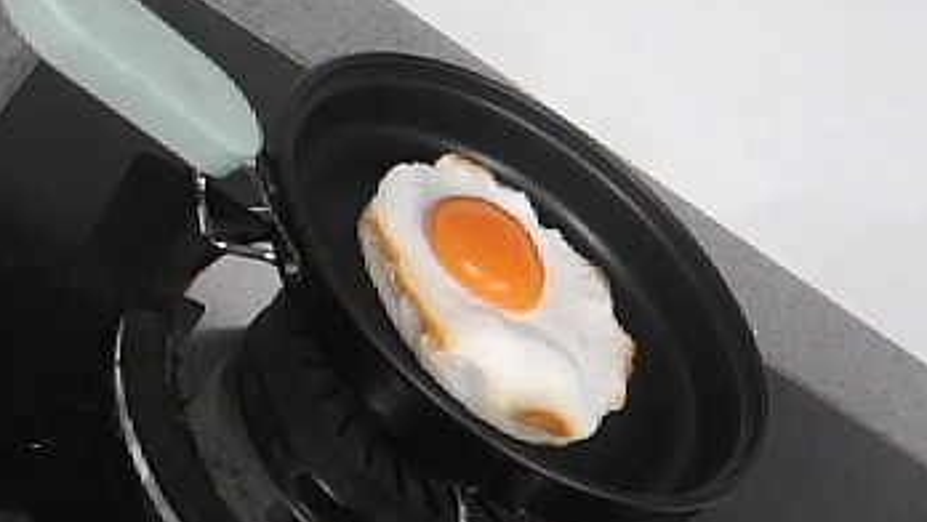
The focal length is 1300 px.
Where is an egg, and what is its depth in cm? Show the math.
Pixel: (507, 315)
Edge pixels: (380, 186), (606, 412)
Span in pixels = √((606 − 380)² + (412 − 186)²) = 320 px
Actual span ≈ 9.1 cm
Depth = focal length × actual span ÷ span in pixels = 1300 × 9.1 ÷ 320 = 37.0 cm
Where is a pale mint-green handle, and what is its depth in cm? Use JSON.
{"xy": [86, 27], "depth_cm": 26.1}
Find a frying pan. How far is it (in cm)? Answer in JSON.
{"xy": [661, 459], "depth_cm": 37.8}
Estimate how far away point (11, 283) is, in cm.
36.1
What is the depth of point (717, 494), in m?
0.348
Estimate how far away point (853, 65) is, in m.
0.611
